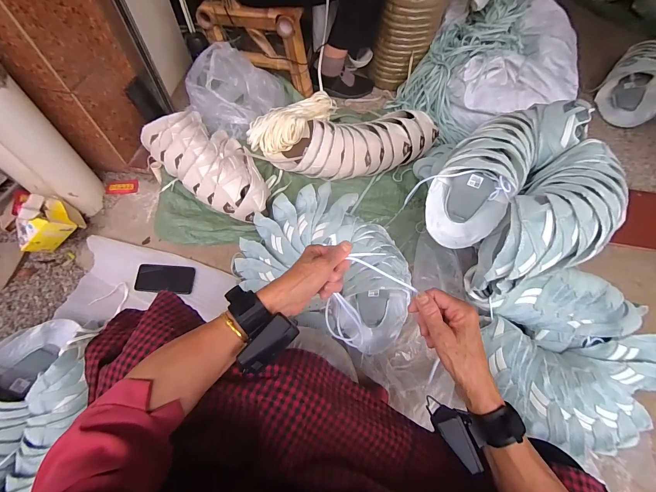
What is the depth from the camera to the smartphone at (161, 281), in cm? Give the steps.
Opposite edges: (136, 277), (194, 281)
Real size across the line of sight ≈ 16.0 cm
Size in pixels = √((194 - 136)² + (281 - 277)²) = 58 px
Focal length ≈ 310 px
Distance = focal length · real size / size in pixels = 310 · 16.0 / 58 = 85.5 cm
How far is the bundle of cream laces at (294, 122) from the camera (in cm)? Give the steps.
Opposite edges: (250, 146), (334, 100)
Real size across the line of sight ≈ 29.8 cm
Size in pixels = √((334 - 250)² + (146 - 100)²) = 96 px
Distance = focal length · real size / size in pixels = 310 · 29.8 / 96 = 96.2 cm
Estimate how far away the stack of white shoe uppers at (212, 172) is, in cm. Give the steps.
Opposite edges: (145, 125), (264, 209)
Real size across the line of sight ≈ 40.4 cm
Size in pixels = √((264 - 145)² + (209 - 125)²) = 146 px
Distance = focal length · real size / size in pixels = 310 · 40.4 / 146 = 85.8 cm
